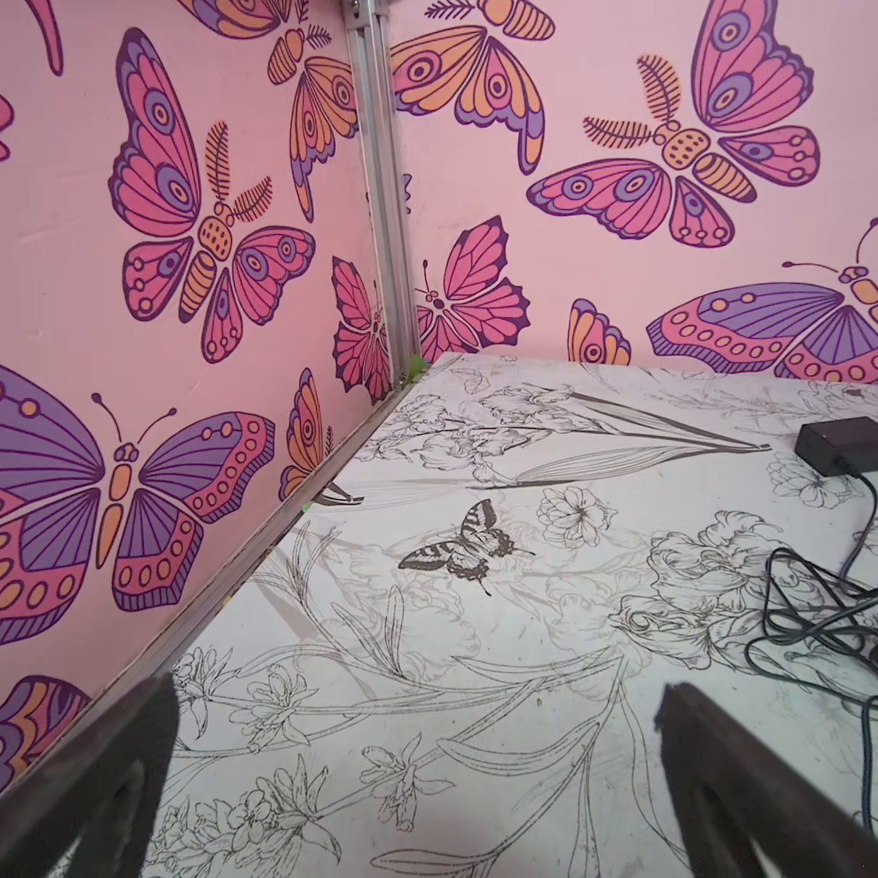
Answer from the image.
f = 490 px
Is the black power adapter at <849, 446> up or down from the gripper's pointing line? down
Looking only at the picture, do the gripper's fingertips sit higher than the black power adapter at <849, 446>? no
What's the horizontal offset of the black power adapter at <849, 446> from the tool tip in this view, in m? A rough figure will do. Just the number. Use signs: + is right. +0.32
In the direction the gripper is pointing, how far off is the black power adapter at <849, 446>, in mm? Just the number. 245
